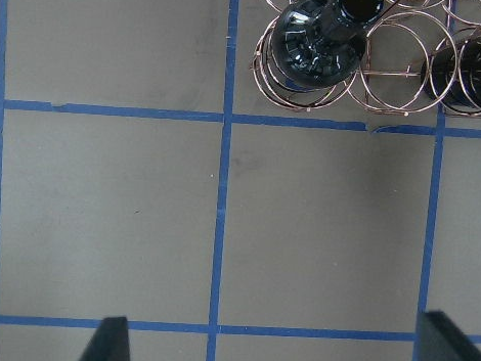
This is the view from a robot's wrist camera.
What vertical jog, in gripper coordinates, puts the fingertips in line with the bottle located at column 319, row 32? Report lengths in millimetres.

Shift 123 mm up.

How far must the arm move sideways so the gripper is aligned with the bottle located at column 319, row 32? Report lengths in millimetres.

Around 46 mm right.

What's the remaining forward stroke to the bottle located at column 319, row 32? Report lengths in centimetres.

17.5 cm or so.

